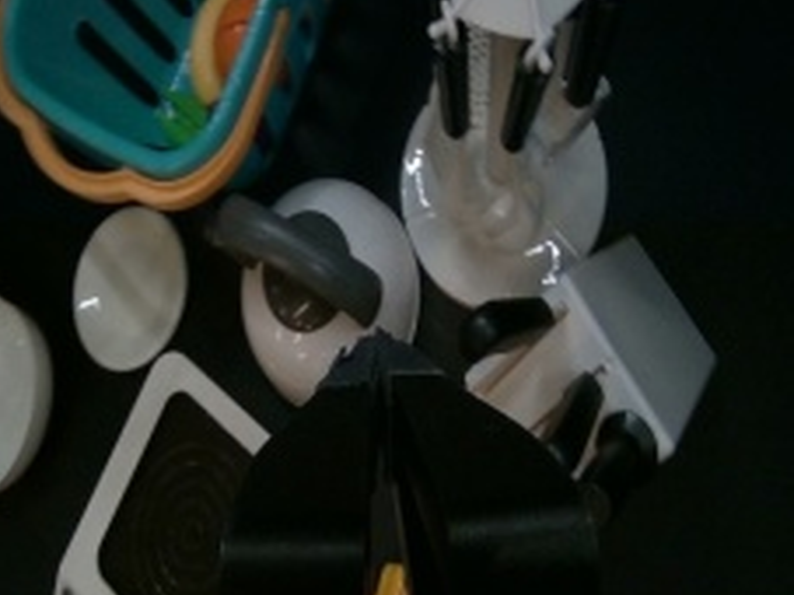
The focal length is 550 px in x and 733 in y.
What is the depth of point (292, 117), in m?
0.421
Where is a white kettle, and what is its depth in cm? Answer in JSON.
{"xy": [330, 264], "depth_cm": 28.6}
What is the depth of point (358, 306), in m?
0.293
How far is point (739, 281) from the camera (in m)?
0.334
